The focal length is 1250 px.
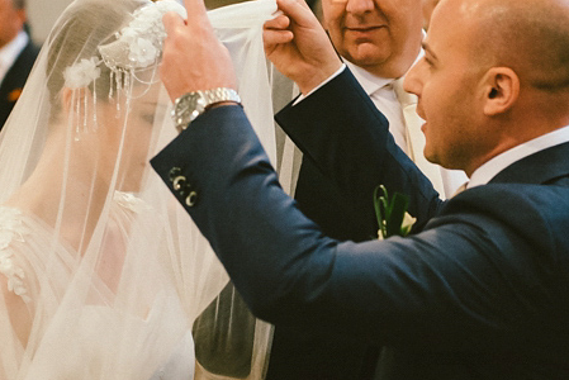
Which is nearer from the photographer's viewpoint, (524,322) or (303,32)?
(524,322)

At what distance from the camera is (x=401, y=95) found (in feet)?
8.28

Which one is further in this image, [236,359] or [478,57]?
[236,359]

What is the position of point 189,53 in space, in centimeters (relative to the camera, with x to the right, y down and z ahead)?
(-12, -17, 158)

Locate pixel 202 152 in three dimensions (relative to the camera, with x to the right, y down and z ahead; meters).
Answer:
(-0.10, -0.05, 1.51)

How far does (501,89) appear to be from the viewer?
5.06 feet

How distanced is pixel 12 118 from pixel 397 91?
798 mm

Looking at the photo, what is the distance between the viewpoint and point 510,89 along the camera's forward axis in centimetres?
153

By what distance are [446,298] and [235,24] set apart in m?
0.67

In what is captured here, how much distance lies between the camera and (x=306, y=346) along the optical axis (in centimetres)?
204

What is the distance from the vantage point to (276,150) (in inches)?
84.6

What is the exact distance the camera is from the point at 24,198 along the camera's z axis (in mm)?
2095

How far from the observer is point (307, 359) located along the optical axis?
2.04m

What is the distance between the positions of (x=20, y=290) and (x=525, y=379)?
0.85 metres

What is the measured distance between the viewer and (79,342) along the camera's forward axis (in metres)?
1.98

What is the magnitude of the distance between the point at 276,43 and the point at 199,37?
0.35 meters

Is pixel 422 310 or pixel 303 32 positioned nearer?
pixel 422 310

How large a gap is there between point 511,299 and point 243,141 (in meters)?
0.37

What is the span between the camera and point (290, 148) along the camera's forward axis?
84.2 inches

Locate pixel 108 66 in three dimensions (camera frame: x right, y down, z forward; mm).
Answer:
(-277, -194, 1974)

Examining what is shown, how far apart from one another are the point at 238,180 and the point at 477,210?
0.29m
